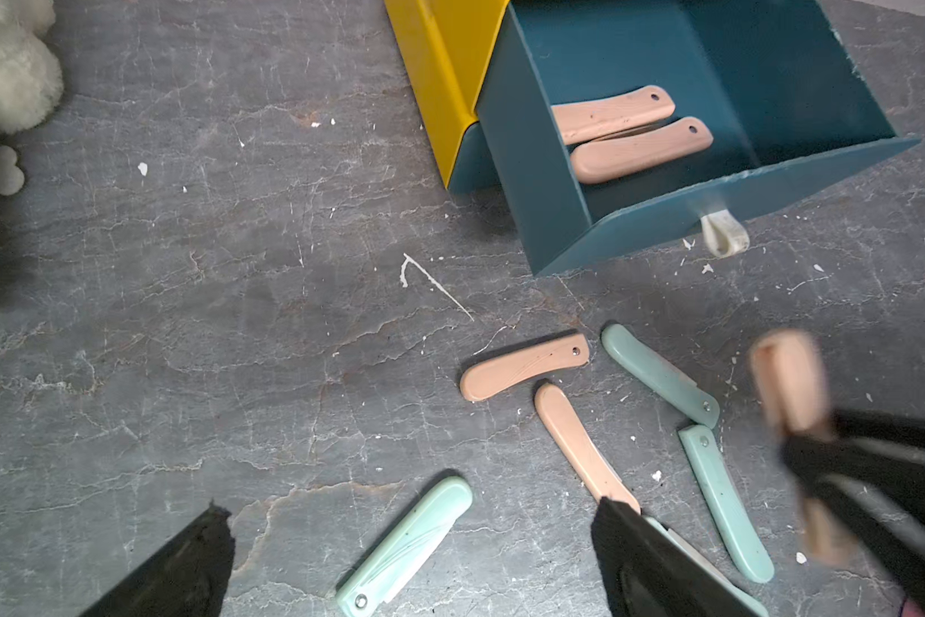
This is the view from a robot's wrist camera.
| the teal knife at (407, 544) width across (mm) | 27 |
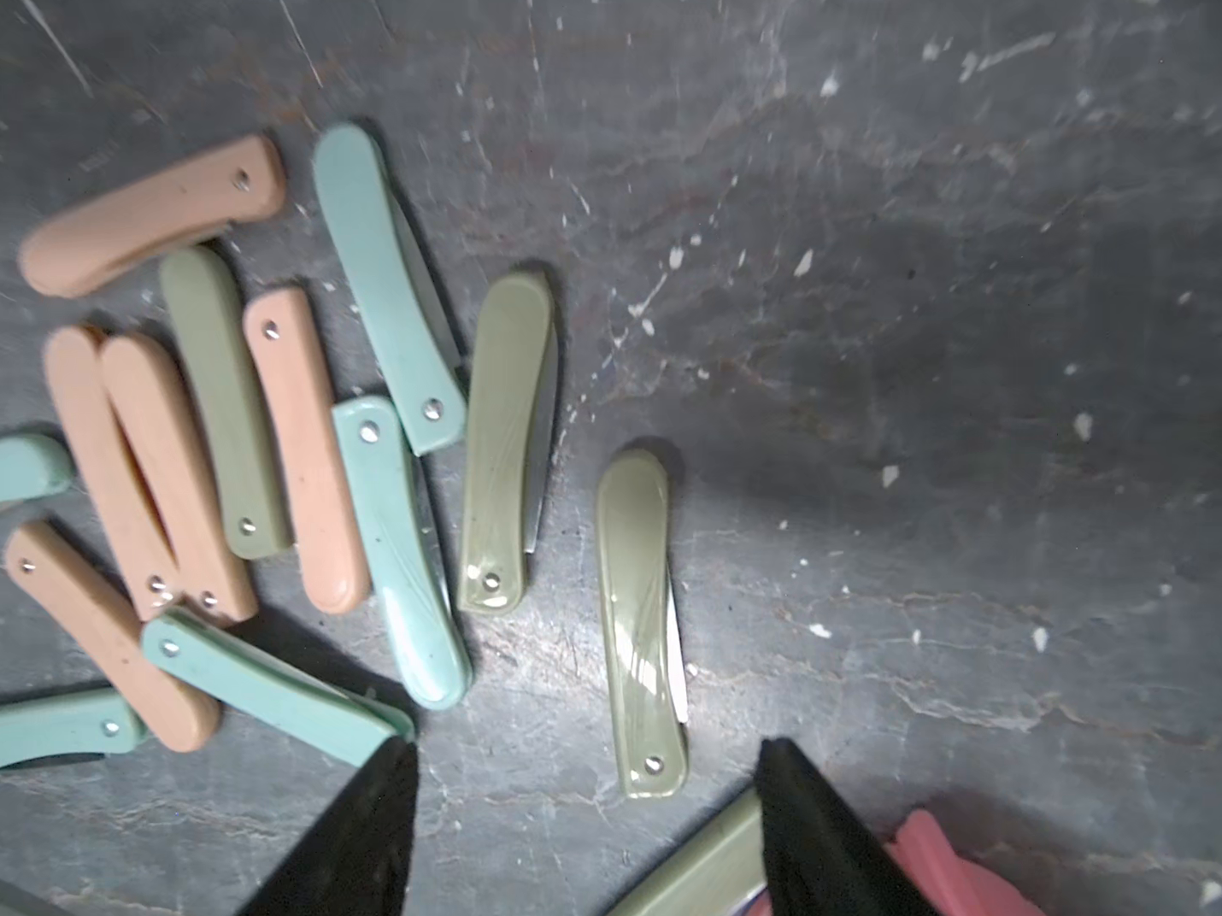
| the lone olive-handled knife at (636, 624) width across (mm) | 24 |
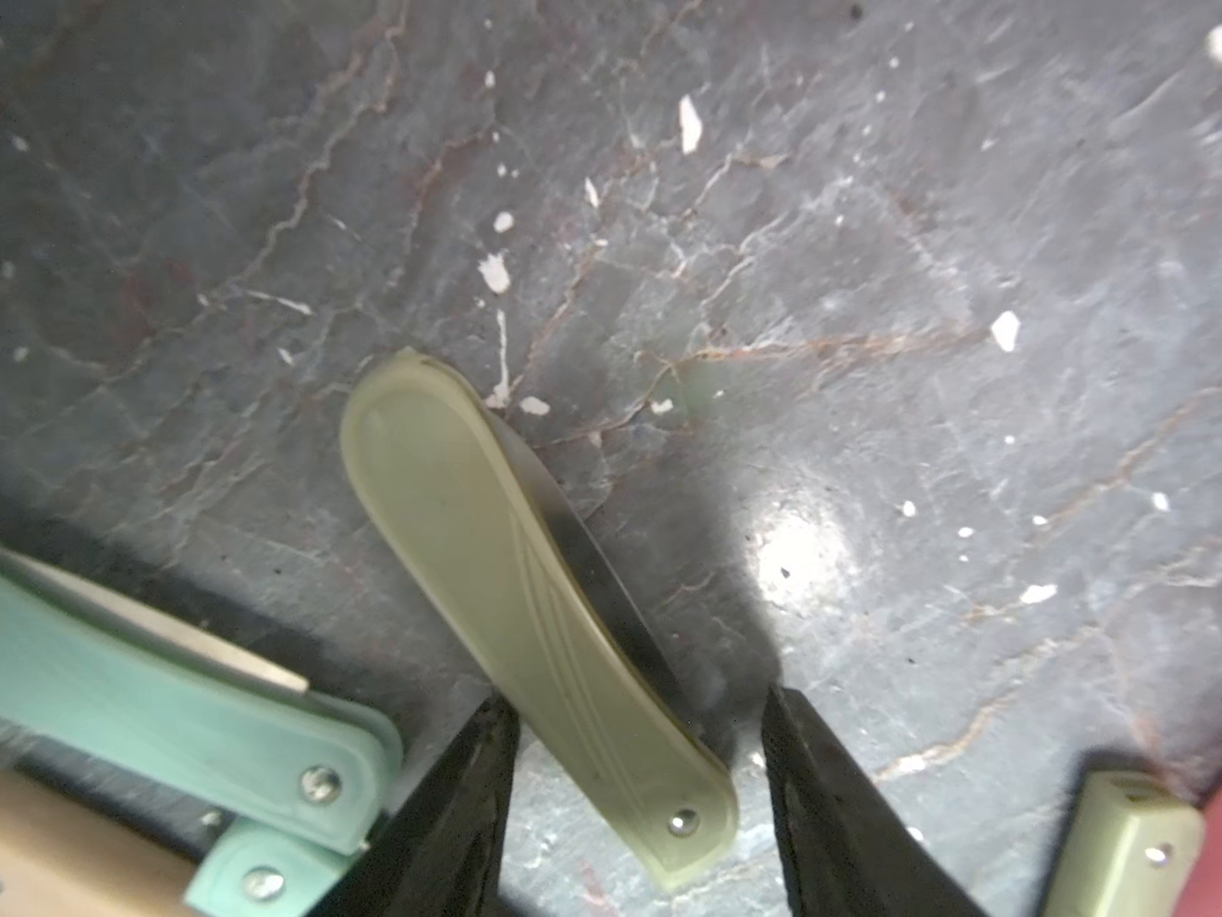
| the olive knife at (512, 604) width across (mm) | 26 |
